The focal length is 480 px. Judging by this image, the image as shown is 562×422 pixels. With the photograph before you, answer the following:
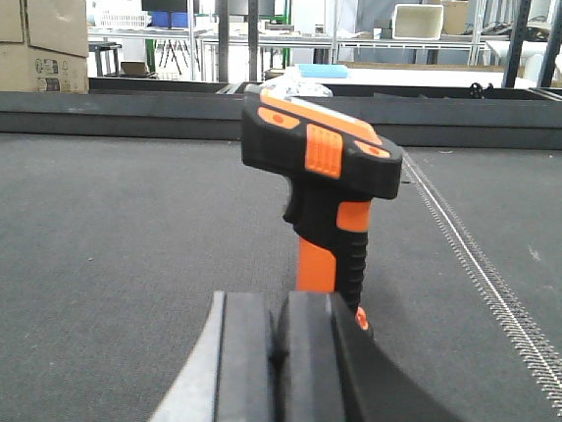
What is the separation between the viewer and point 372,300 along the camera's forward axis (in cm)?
42.0

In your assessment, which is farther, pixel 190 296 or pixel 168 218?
pixel 168 218

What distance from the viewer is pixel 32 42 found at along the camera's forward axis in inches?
35.06

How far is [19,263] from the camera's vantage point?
46.6 cm

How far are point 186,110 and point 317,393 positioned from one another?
0.851m

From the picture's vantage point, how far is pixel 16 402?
304 millimetres

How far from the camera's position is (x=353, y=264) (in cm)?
31.1

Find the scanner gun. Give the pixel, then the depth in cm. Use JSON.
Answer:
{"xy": [325, 174], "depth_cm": 26.9}

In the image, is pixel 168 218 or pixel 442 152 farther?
pixel 442 152

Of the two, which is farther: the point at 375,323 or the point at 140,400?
the point at 375,323

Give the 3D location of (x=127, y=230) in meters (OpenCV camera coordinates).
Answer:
(-0.170, 0.021, 0.537)

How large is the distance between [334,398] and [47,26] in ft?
3.429

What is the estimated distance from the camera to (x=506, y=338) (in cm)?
37.7

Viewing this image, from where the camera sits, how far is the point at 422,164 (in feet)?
2.567

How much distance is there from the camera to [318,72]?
206.2 cm

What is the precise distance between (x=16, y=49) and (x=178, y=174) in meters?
0.439

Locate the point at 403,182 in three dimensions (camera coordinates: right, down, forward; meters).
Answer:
(0.176, -0.041, 0.698)

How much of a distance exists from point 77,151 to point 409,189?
0.542 m
